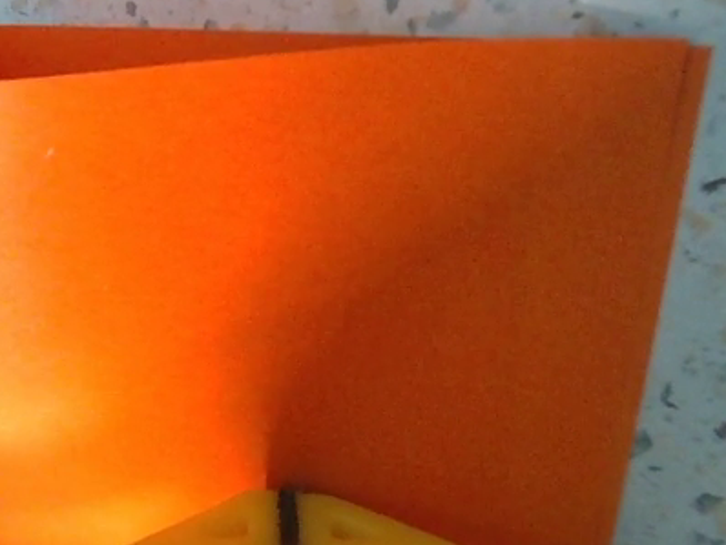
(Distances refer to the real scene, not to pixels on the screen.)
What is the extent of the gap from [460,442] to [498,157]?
3.1 cm

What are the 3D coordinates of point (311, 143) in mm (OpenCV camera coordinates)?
(-5, -13, 71)

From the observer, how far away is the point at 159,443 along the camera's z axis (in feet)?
0.290

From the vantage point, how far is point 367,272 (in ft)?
0.244

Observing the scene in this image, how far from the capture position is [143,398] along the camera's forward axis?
0.086m

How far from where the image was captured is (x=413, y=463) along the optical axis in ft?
0.265

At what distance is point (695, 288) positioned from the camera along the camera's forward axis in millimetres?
67

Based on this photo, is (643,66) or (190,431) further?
(190,431)

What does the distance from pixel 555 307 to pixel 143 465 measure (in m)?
0.055

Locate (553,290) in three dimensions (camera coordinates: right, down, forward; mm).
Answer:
(18, 2, 70)

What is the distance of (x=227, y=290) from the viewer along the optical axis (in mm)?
79

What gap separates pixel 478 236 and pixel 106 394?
5.0cm

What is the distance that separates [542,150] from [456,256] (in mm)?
13

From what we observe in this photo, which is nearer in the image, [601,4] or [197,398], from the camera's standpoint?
[601,4]

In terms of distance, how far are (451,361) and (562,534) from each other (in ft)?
0.072

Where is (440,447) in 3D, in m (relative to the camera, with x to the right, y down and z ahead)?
(0.008, 0.019, 0.079)

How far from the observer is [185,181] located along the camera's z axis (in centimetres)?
7.5

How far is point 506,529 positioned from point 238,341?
1.41 inches

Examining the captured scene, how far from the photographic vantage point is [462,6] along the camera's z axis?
0.226 ft

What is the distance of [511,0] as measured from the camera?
2.64 inches
